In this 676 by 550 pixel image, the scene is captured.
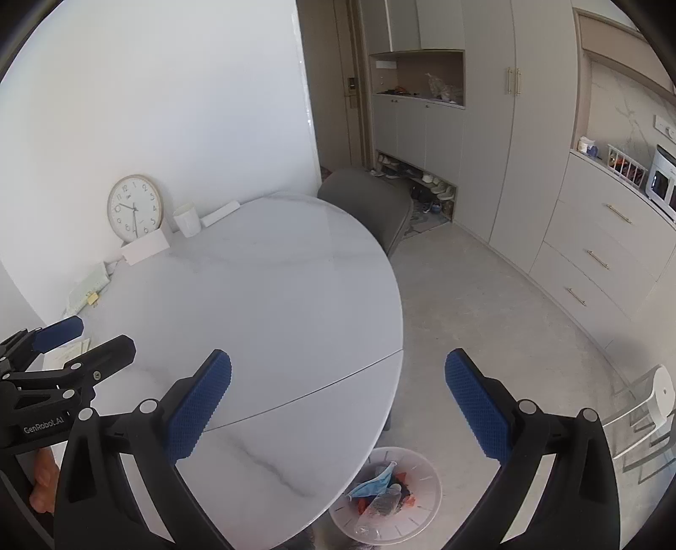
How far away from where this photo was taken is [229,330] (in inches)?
20.11

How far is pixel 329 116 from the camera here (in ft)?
7.917

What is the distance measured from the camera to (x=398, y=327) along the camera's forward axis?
0.480 meters

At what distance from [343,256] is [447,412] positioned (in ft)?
2.858

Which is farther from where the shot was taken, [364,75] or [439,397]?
[364,75]

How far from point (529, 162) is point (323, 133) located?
2118 millimetres

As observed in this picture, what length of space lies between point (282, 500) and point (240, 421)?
0.502 ft

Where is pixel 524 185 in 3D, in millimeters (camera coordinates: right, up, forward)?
(1143, 574, 1212)

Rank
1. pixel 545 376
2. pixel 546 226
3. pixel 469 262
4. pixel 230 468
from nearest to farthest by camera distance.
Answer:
pixel 230 468, pixel 545 376, pixel 546 226, pixel 469 262

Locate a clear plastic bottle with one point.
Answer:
[380,506]

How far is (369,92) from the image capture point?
2150 millimetres

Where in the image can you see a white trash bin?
[416,514]

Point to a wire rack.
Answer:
(626,166)

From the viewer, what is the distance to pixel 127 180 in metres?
0.653

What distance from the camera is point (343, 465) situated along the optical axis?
0.310 m

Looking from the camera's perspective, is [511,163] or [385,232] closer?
[385,232]

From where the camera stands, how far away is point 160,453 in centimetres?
4.9

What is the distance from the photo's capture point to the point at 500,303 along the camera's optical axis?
4.498ft

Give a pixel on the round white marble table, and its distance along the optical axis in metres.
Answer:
[262,322], 0.520 metres

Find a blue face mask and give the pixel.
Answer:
(372, 487)

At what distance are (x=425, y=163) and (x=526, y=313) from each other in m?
1.463

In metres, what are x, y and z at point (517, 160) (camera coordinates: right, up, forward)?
(1.094, 0.722, 1.181)
